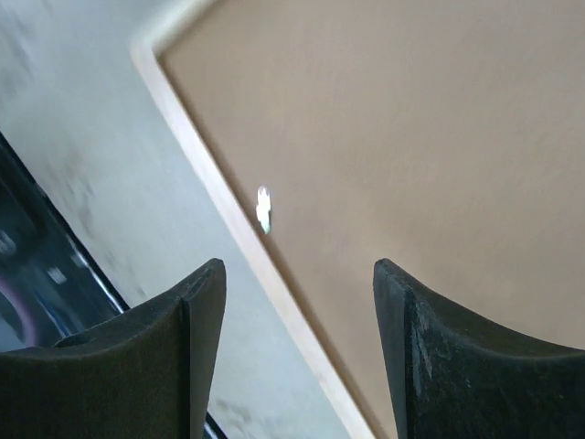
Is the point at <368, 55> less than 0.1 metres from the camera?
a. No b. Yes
a.

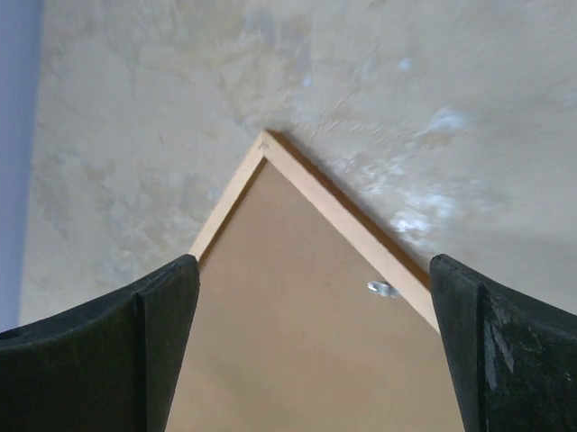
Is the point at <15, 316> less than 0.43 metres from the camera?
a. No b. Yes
a.

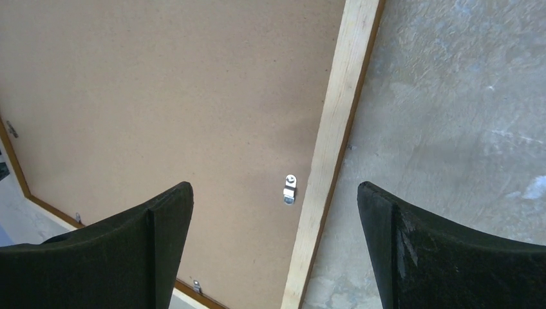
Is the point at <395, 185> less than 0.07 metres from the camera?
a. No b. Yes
a.

